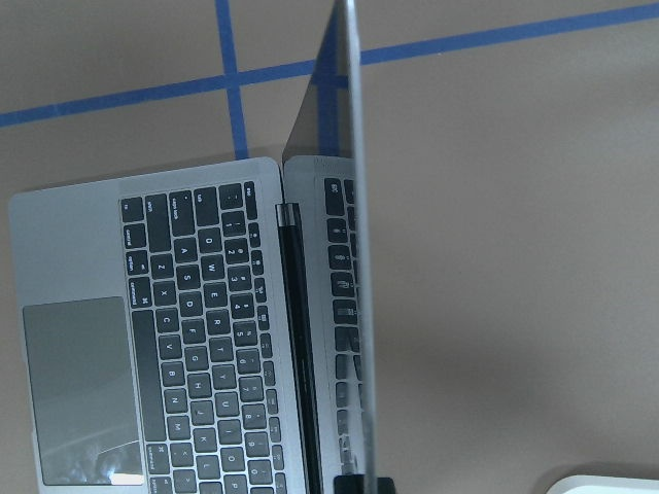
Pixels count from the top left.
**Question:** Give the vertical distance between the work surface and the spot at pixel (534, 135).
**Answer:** 0.000 metres

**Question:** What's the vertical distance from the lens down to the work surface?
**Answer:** 0.340 metres

